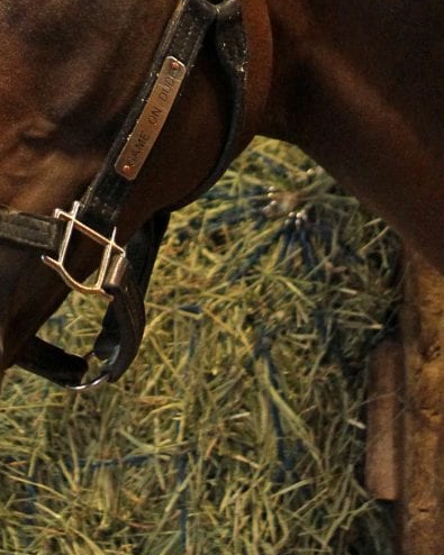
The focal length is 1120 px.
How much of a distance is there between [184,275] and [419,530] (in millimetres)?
587

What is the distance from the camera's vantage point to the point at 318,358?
1.88 metres

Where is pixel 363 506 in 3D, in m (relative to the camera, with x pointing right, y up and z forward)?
(0.22, -0.36, 1.88)

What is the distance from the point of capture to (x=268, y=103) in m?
1.32

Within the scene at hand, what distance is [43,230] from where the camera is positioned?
3.55 feet

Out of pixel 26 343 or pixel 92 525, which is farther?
pixel 92 525

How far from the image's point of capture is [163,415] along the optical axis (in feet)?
6.44

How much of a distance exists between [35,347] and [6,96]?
32 cm

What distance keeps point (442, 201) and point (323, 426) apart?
0.67 m

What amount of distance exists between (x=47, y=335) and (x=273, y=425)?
19.6 inches

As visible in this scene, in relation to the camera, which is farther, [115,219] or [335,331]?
[335,331]

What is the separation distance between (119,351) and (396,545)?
0.82 meters

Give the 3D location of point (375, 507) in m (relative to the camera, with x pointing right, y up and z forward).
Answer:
(0.25, -0.37, 1.91)

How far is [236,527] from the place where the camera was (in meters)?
1.86

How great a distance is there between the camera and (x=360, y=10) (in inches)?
50.5

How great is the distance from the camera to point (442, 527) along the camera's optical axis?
1829 millimetres

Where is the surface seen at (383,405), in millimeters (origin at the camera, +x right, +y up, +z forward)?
(255, -199, 1853)

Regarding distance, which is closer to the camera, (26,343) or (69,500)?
(26,343)

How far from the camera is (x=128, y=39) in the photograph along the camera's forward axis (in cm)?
111

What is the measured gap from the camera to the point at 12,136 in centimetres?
107

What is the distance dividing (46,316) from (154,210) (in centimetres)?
17

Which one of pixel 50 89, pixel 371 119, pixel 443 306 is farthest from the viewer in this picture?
pixel 443 306

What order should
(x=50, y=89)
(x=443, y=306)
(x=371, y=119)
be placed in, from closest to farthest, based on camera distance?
(x=50, y=89) → (x=371, y=119) → (x=443, y=306)
